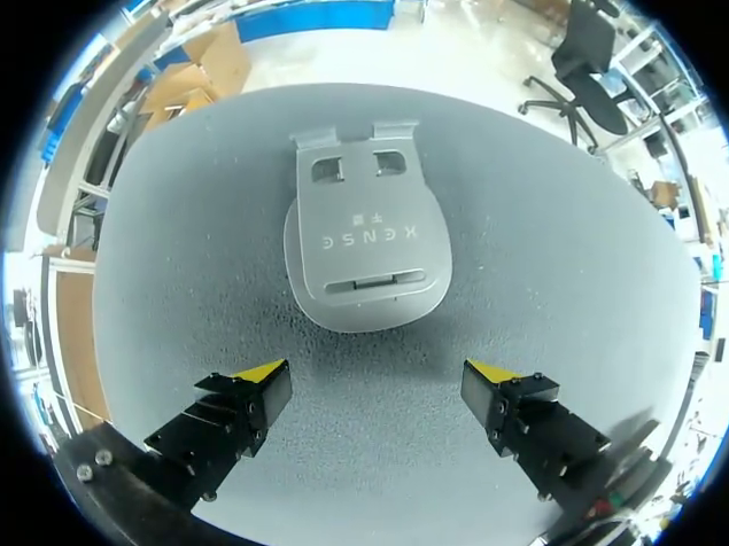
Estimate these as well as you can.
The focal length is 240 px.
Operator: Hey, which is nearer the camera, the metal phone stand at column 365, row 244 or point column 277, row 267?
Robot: The metal phone stand at column 365, row 244.
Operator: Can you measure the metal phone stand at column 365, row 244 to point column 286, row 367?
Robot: 6.6 cm.
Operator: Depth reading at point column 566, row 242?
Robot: 12.6 cm.
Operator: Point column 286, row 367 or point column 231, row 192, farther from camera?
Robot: Point column 231, row 192.
